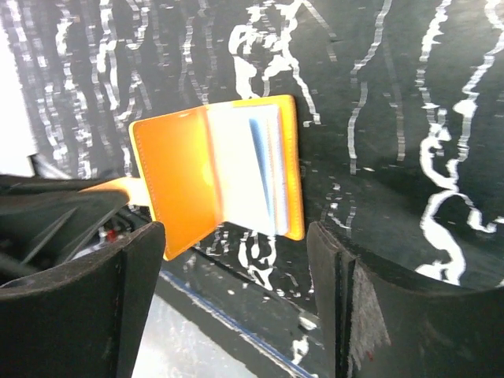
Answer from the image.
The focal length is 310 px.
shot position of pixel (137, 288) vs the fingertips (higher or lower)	Lower
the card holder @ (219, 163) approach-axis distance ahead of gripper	93mm
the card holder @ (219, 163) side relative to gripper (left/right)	Left
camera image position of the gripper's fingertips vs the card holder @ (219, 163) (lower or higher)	Lower
